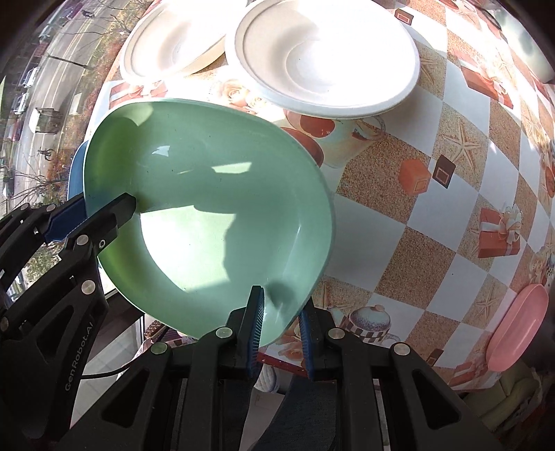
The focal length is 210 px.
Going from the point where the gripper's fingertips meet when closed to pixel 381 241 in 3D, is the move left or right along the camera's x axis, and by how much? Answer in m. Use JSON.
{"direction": "right", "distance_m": 0.098}

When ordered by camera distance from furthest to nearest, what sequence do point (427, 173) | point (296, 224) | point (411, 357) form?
point (427, 173)
point (296, 224)
point (411, 357)

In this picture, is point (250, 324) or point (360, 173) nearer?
point (250, 324)

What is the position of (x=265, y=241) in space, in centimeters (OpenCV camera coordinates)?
(-0.8, 0.3, 13.3)

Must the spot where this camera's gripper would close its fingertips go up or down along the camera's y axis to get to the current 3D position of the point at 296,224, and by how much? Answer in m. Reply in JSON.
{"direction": "up", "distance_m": 0.043}

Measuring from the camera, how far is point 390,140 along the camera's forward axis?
0.166 m

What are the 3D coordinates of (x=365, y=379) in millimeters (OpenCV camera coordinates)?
(27, 45, 53)

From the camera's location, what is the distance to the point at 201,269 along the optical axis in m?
0.152

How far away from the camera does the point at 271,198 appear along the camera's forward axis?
119mm

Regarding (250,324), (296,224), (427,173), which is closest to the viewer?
(250,324)

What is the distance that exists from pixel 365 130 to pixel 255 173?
0.123 m

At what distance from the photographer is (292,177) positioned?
0.343 feet

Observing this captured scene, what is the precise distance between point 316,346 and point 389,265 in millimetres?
157

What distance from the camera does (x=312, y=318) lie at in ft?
0.301

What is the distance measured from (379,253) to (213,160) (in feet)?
0.560

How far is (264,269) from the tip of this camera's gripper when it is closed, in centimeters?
2.1

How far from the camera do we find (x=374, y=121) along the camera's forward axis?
16.3 centimetres

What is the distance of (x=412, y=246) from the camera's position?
18.8cm

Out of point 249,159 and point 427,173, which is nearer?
point 249,159

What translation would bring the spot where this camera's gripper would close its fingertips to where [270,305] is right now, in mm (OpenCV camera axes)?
(-6, 8, 5)

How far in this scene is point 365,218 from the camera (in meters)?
0.189

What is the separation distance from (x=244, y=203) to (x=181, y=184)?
1.82 inches

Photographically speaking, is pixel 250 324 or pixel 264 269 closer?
pixel 250 324

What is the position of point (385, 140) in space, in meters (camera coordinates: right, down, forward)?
(0.099, -0.089, 0.167)

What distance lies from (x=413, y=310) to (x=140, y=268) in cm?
28.8

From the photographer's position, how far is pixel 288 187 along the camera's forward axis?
0.111 metres

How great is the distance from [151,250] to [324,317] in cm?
14.2
